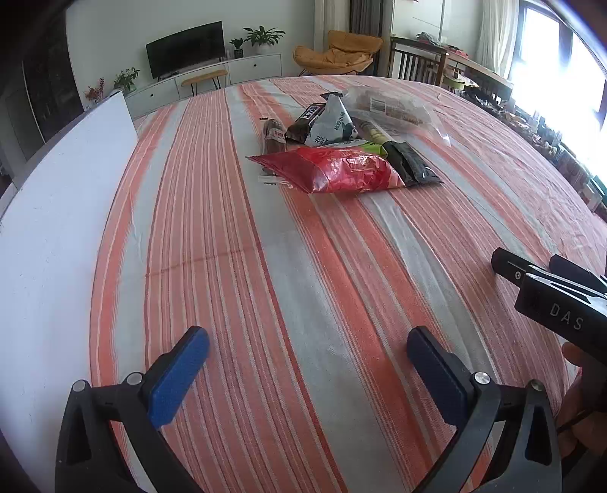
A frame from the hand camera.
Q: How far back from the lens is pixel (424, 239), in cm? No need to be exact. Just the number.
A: 15
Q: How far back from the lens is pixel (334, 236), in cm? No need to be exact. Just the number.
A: 15
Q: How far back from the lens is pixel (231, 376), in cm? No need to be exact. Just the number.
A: 10
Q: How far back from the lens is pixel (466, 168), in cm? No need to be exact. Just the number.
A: 21
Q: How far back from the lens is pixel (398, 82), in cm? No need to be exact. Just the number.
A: 47
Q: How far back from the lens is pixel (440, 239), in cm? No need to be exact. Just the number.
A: 15
